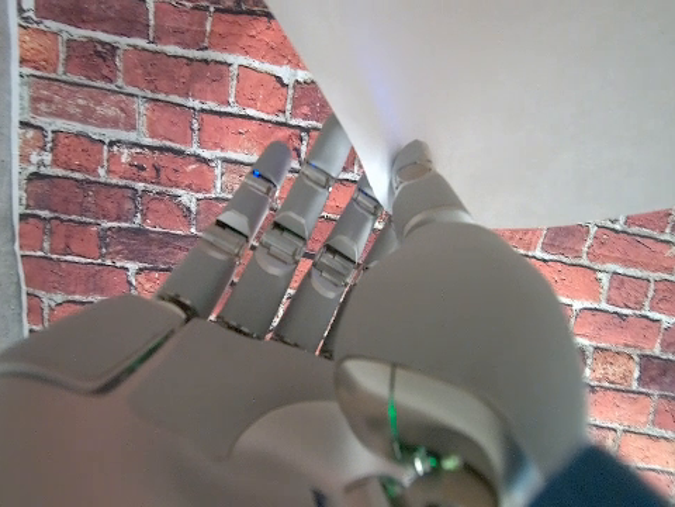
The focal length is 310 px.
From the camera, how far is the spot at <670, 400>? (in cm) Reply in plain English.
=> The z-distance from the camera to the spot at <670, 400> is 62.0 cm.
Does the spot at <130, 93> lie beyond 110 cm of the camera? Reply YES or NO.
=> NO
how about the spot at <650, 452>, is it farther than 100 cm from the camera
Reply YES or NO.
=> NO
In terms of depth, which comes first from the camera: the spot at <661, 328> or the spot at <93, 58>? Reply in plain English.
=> Of the spot at <661, 328> and the spot at <93, 58>, the shallower in depth is the spot at <93, 58>.
